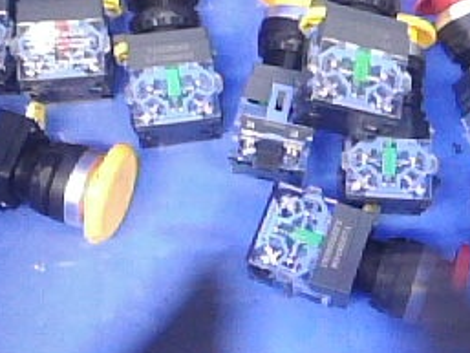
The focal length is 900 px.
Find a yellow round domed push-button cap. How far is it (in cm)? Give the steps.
Location: (112, 180)
Opposite edges: (96, 241), (120, 144)
Size in the image = √((120 − 96)² + (241 − 144)²) = 100 px
True size ≈ 3.6 cm
Depth = focal length × true size ÷ size in the image = 900 × 3.6 ÷ 100 = 32.4 cm
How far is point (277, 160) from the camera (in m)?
0.334
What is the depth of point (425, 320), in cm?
34.3
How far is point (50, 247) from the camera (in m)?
0.342
